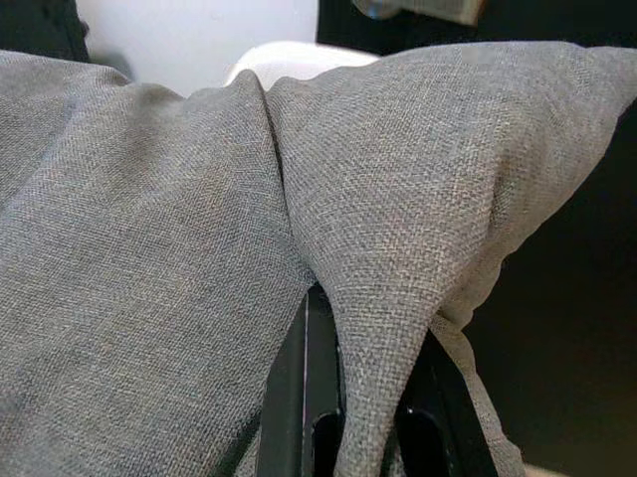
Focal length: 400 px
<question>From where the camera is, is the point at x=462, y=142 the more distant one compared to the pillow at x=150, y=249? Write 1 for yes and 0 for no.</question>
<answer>0</answer>
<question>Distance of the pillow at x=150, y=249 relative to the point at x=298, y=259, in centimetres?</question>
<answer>Straight line: 3.8 cm.</answer>
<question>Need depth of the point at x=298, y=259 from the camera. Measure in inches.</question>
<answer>It's 4.3 in away.</answer>
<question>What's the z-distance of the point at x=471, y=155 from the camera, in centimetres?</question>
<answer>7.9 cm or so.</answer>
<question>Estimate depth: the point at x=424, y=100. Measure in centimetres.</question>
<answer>It's 9.6 cm away.</answer>
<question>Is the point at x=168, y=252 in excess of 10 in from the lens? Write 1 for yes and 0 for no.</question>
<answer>0</answer>
